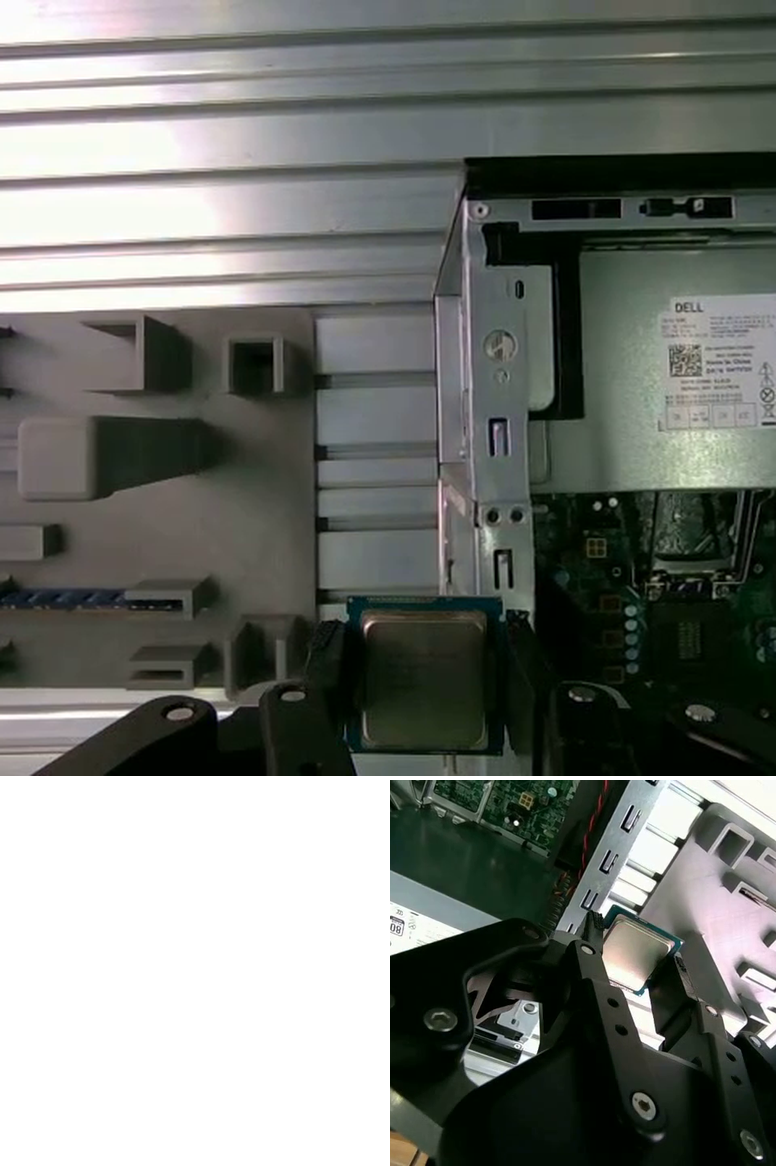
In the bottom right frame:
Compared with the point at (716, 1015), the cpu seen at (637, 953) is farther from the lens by 3.1 centimetres.
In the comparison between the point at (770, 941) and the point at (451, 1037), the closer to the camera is the point at (451, 1037).
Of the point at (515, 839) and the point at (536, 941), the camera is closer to the point at (536, 941).
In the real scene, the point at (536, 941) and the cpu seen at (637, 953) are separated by 5.6 centimetres, point to point.
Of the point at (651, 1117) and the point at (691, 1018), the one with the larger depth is the point at (691, 1018).
